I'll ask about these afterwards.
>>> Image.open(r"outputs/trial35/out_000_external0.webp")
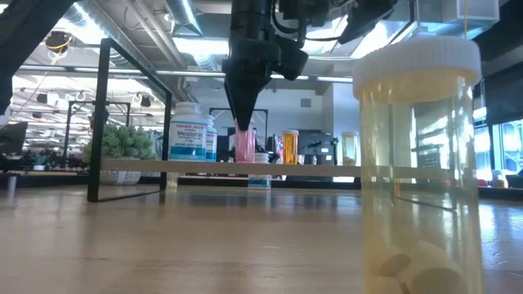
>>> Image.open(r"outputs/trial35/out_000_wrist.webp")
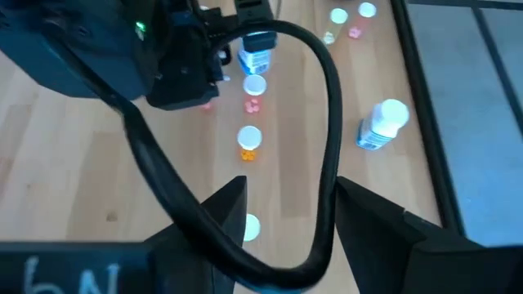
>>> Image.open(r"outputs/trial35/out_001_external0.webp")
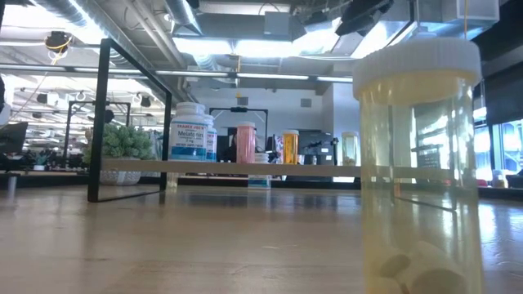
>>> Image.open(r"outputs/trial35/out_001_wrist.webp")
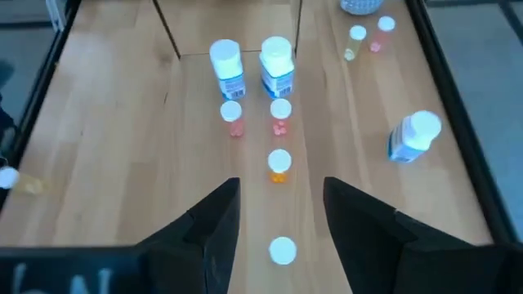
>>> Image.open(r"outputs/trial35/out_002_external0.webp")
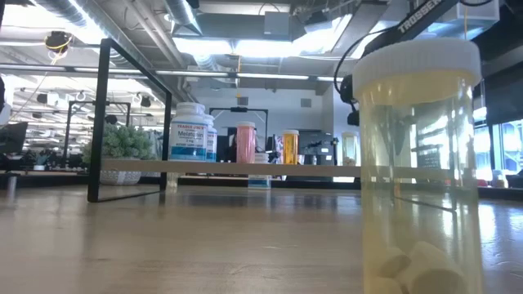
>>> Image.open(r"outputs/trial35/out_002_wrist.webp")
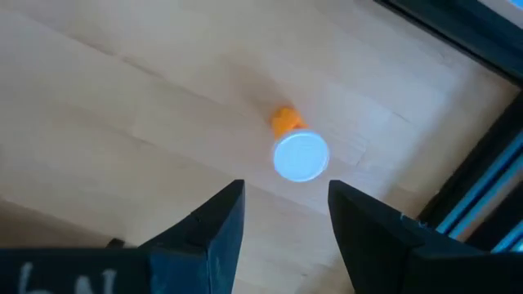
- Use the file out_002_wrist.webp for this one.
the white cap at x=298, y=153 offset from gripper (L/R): 0.9 cm to the right.
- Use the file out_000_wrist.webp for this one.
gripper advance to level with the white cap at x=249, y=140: 18.5 cm.
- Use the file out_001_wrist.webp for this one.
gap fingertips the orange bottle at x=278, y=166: 19.6 cm.
